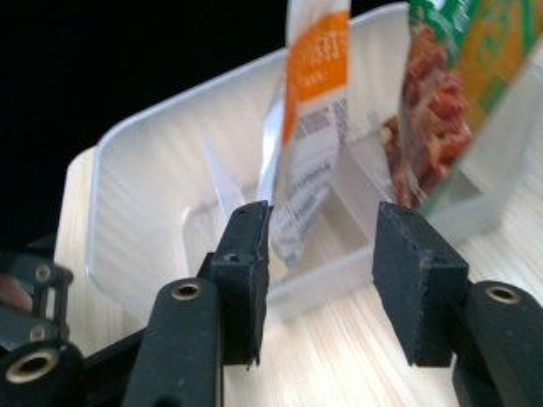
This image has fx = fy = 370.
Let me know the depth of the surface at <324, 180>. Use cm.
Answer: around 21.4 cm
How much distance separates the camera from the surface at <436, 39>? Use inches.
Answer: around 7.9 in
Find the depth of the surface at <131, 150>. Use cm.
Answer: around 25.9 cm
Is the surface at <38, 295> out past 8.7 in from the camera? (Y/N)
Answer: N
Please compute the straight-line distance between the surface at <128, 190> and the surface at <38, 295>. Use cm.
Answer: around 12.0 cm
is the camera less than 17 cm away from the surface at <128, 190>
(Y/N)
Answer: N
